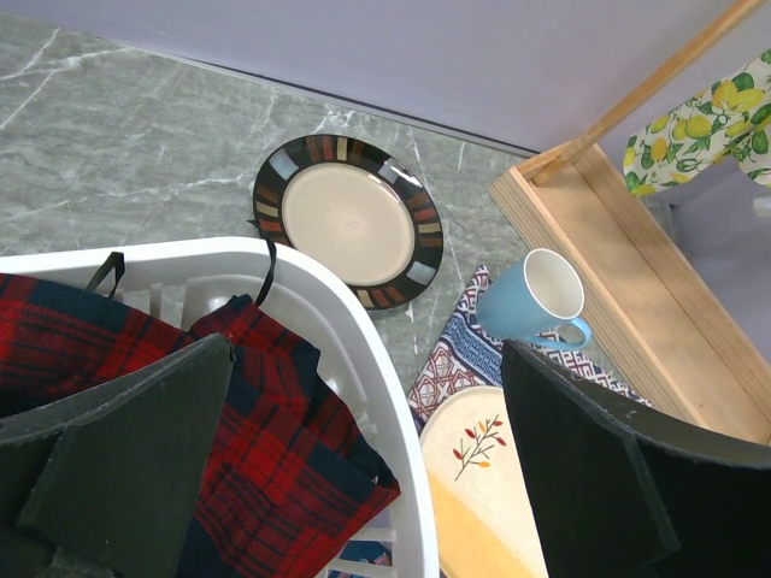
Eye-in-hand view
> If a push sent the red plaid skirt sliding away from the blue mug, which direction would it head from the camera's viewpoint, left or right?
left
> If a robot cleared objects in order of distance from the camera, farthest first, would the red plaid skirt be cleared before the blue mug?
no
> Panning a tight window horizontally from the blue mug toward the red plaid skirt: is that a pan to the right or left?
left
